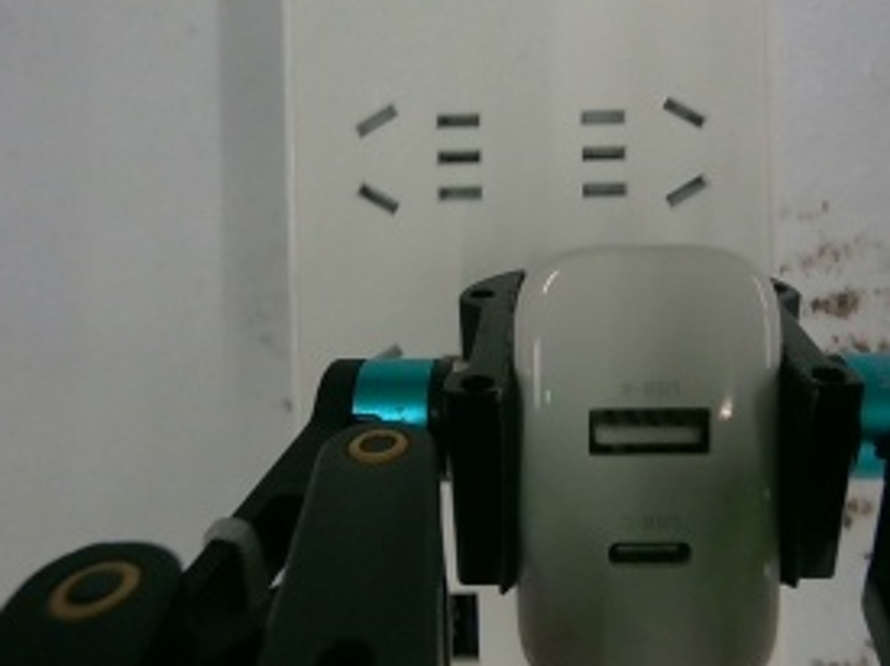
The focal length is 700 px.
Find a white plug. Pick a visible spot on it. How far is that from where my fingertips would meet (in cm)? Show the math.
Where the fingertips would meet: pixel (604, 344), depth ≈ 11.2 cm
White plug: pixel (648, 321), depth ≈ 8.3 cm
Ahead = object depth - fingertip depth = 8.3 - 11.2 = -2.9 cm
Right of the fingertips ≈ 0.3 cm
Down from the fingertips ≈ -0.5 cm
Straight-line distance = √(ahead² + right² + down²) = √((-2.9)² + 0.3² + (-0.5)²) = 3.0 cm
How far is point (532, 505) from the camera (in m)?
0.084
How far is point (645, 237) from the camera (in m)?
0.123
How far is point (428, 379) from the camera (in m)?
0.088
